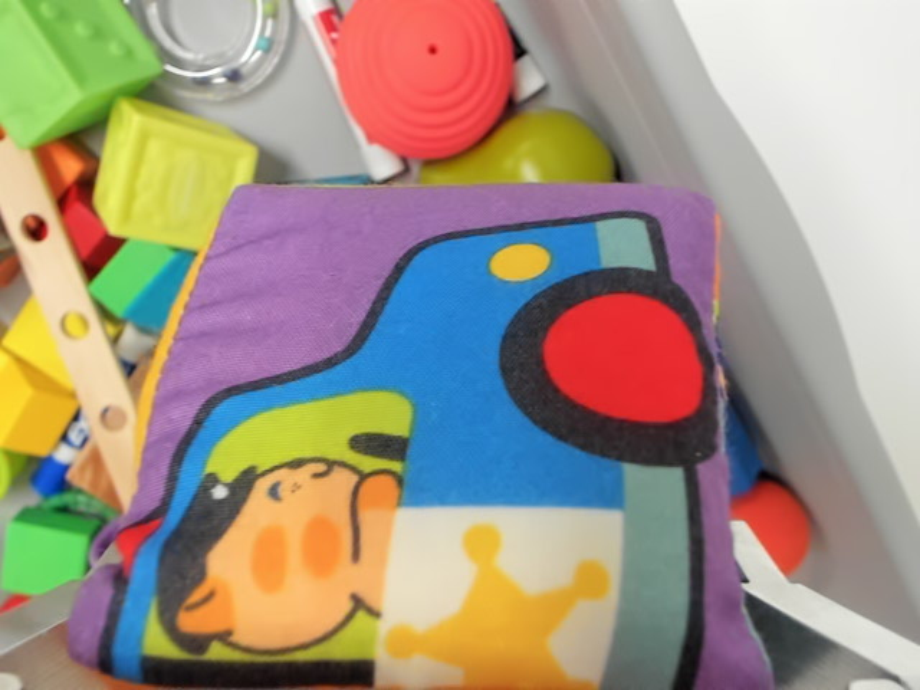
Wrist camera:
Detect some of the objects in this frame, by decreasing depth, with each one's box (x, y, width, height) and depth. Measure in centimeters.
1. blue marker: [30, 323, 127, 174]; 42.0 cm
2. green soft block: [0, 507, 102, 88]; 41.5 cm
3. red round silicone toy: [732, 479, 79, 96]; 40.3 cm
4. yellow soft block: [0, 348, 78, 108]; 39.0 cm
5. yellow soft block: [1, 298, 121, 93]; 38.9 cm
6. clear ring rattle: [124, 0, 166, 101]; 36.9 cm
7. wooden strip with holes: [0, 134, 137, 372]; 36.2 cm
8. green wooden block: [89, 240, 105, 92]; 35.8 cm
9. yellow soft block: [93, 98, 164, 152]; 33.1 cm
10. green soft block: [0, 0, 162, 147]; 31.8 cm
11. red round silicone toy: [336, 0, 177, 160]; 31.1 cm

